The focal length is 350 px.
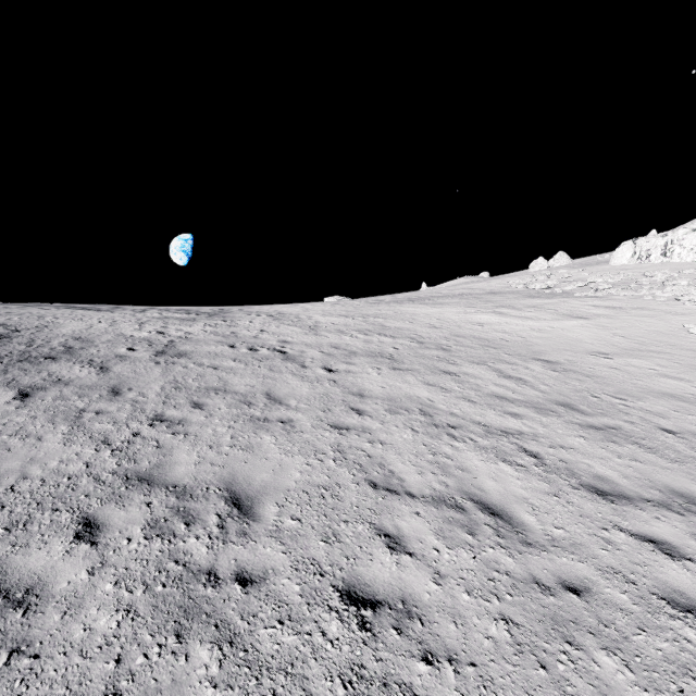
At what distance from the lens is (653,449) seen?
26.0 feet

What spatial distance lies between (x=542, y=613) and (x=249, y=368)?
394 inches

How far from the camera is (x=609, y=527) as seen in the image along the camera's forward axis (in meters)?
5.57

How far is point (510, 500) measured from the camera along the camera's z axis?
605 cm

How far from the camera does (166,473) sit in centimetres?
599

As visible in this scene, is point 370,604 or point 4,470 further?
point 4,470

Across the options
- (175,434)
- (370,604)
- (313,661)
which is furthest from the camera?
(175,434)

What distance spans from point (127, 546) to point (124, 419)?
3.99 metres

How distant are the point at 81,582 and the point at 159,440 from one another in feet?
10.5

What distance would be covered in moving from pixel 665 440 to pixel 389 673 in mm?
8734

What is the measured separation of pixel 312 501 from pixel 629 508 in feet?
18.0

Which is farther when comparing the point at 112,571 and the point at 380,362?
the point at 380,362

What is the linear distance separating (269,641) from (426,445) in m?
4.87

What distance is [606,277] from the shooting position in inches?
1126

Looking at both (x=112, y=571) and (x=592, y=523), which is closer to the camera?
(x=112, y=571)

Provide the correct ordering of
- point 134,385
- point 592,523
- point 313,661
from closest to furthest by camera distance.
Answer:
point 313,661 → point 592,523 → point 134,385

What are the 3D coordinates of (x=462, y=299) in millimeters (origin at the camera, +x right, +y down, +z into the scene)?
(9705, -4094, 29438)

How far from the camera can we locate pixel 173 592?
12.9 ft

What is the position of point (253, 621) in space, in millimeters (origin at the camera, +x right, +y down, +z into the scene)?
(-1004, 2918, 3713)

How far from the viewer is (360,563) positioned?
179 inches

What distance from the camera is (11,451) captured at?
6.16 m

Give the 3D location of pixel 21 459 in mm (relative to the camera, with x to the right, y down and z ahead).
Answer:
(-5616, 1916, 5980)

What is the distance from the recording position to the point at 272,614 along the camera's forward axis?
380 centimetres
